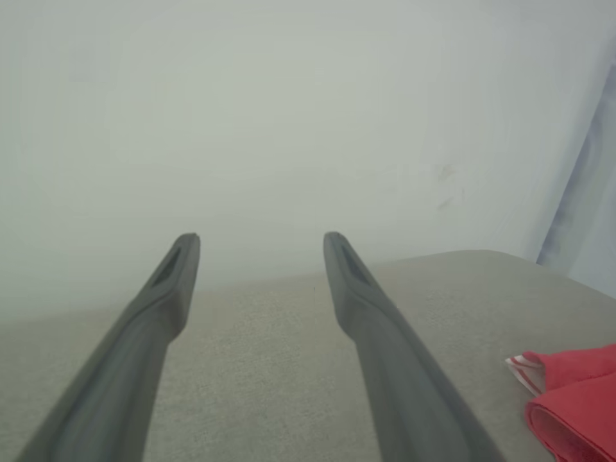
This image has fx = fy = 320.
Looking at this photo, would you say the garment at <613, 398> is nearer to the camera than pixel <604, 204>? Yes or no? Yes.
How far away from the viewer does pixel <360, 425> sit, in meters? 0.242m.
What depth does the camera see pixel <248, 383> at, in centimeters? 26.4cm.
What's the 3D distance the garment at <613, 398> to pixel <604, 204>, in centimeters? 92.1cm.
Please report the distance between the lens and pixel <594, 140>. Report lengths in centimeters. 94.1cm.
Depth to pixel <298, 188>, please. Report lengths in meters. 0.601m.
